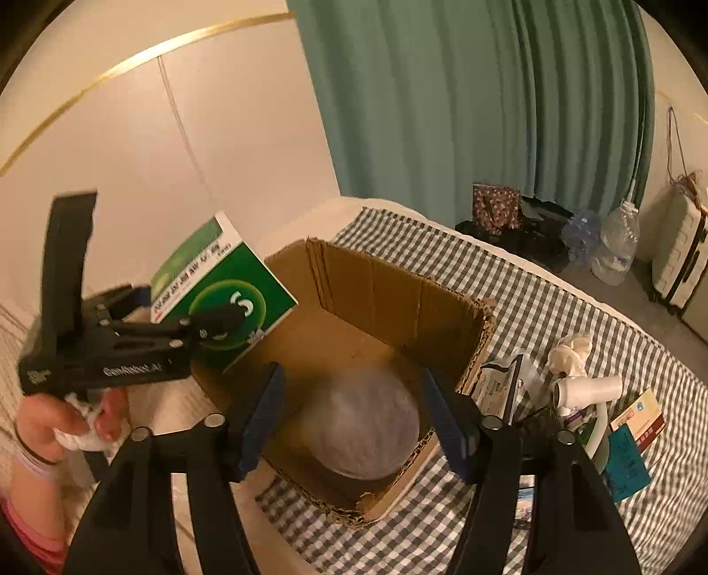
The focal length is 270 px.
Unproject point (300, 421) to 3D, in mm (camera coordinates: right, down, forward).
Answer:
(-70, 163, 326)

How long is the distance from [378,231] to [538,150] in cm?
167.2

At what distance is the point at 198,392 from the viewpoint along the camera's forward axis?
1.219 ft

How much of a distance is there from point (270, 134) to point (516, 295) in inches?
23.11

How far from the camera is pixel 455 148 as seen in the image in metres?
1.016

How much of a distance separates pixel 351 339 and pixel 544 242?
1.368 metres

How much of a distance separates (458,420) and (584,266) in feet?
5.224

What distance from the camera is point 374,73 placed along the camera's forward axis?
2.034ft

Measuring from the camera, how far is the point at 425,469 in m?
0.264

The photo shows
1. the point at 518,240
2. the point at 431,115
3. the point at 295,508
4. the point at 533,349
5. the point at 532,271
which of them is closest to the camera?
the point at 295,508

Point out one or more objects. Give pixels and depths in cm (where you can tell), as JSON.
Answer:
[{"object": "crumpled tissue", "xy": [571, 350], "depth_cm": 26.6}, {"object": "small card box", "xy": [642, 418]}, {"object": "medicine box", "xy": [221, 283], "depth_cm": 16.4}, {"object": "clear round plastic container", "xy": [361, 436]}, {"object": "white tube", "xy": [589, 389]}, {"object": "checked cloth", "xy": [553, 301], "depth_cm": 35.6}]

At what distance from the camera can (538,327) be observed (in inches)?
13.57

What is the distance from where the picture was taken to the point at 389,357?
1.217 ft

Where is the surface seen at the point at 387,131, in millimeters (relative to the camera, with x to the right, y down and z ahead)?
(110, -536, 767)

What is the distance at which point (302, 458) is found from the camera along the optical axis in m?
0.294

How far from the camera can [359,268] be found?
32.6 cm

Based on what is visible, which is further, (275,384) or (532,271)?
(532,271)

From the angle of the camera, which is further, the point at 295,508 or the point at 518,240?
the point at 518,240
